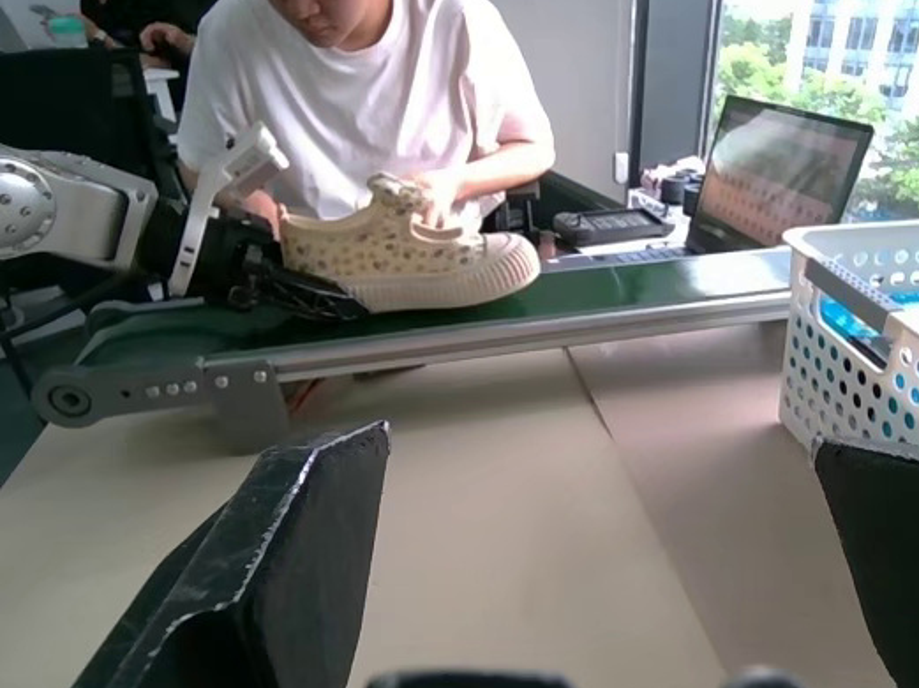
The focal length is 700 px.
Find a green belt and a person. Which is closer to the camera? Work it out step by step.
Green belt: pixel (528, 300), depth ≈ 48.9 cm
Person: pixel (353, 78), depth ≈ 89.6 cm
Comparison: 48.9 < 89.6
Closer to the camera: green belt
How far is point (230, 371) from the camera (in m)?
0.410
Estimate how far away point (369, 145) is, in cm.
92.5
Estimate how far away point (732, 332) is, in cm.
54.6
